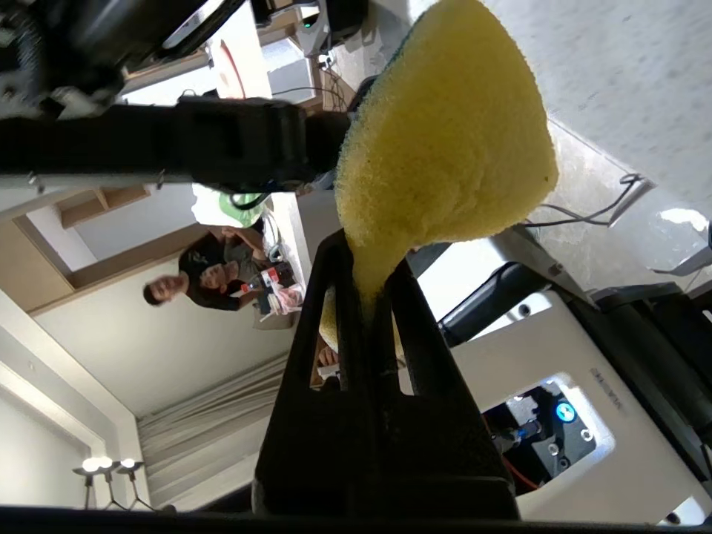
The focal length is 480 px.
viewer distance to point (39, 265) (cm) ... 329.8
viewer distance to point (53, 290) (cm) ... 348.1
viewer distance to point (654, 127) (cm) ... 24.0
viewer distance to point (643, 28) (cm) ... 22.6
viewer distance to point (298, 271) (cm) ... 178.2
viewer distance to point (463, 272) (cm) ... 47.7
